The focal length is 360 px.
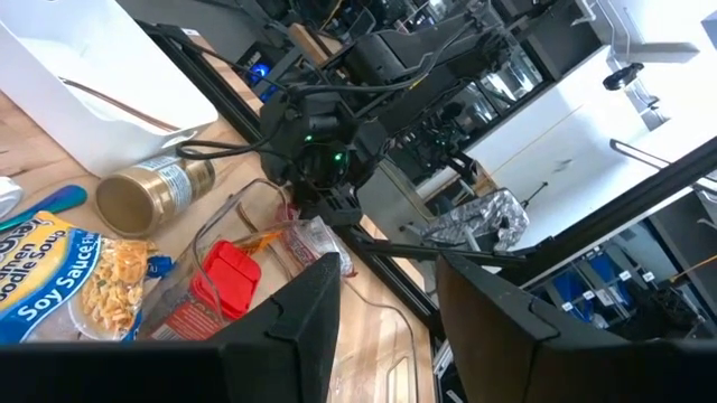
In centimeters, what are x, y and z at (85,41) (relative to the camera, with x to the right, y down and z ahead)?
(-32.3, -19.2, 42.1)

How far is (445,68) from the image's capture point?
558mm

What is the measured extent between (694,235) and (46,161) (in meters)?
6.446

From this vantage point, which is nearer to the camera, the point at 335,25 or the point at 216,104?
the point at 216,104

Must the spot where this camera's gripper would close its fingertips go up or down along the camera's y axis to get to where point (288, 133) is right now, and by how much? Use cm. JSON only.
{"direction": "up", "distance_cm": 9.6}

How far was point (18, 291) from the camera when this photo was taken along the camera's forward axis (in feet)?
0.685

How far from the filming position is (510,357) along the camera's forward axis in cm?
6.6

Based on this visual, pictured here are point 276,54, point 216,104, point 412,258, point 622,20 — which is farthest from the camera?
point 622,20

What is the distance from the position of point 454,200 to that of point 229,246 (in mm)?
3712

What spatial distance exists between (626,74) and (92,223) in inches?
188.97

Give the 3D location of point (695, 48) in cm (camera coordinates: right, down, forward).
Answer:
(300.2, -140.5, 322.7)

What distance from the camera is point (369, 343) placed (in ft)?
1.761

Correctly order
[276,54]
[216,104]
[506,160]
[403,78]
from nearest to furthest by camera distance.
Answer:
[403,78]
[216,104]
[276,54]
[506,160]

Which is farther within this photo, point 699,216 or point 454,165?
point 699,216

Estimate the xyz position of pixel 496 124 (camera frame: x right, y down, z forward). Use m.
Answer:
(1.660, -0.980, 4.415)

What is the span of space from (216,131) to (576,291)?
4808mm

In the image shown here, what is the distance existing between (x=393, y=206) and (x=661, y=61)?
2.991 meters

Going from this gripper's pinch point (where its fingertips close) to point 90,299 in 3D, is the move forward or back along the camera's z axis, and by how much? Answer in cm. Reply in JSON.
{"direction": "forward", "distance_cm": 10.9}

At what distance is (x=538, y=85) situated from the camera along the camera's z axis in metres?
4.227

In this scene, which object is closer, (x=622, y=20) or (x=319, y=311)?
(x=319, y=311)

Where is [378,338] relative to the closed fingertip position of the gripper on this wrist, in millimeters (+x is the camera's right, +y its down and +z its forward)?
(17, 190, 456)

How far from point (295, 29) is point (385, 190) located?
2707 mm

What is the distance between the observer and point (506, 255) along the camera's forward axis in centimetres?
65.8

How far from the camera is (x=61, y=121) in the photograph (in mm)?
326

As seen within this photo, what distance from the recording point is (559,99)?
4.131 metres

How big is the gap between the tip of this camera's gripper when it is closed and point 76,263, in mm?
229

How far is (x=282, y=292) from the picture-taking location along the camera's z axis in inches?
3.01
